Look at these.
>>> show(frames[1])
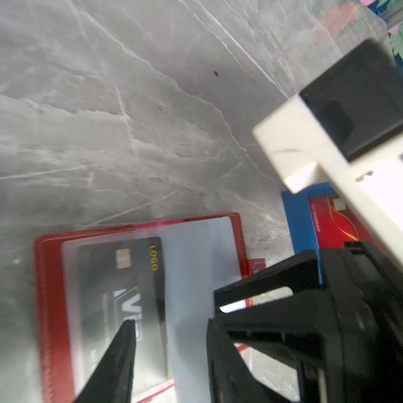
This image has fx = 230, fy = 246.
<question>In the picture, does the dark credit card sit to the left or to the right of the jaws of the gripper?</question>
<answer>left</answer>
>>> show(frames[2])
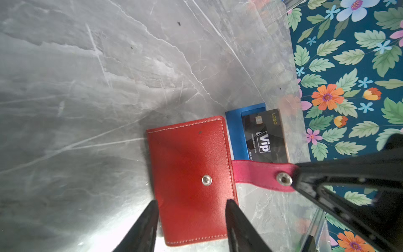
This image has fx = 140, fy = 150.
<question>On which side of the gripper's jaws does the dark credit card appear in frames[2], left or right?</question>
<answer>right</answer>
